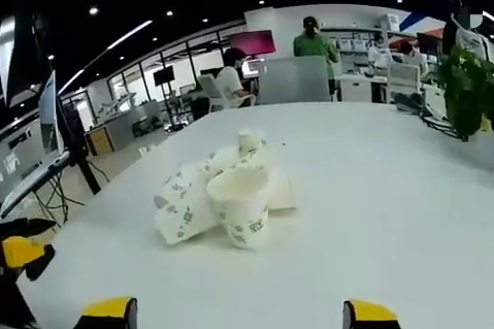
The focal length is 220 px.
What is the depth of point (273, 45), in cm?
225.1
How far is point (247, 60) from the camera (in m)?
2.383
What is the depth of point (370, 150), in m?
0.430
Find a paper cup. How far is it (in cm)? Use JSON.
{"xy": [238, 191], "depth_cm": 24.2}
